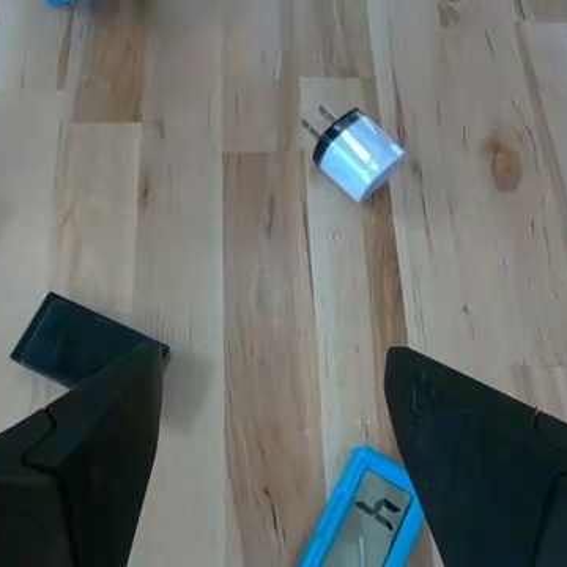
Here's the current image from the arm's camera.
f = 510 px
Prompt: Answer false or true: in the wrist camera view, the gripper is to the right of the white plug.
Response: False

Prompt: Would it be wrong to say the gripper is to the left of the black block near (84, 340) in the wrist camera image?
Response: Yes

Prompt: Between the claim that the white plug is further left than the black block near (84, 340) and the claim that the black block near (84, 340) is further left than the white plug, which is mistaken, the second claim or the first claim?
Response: The first claim

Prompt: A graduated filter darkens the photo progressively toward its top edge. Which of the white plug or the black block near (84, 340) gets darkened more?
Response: The white plug

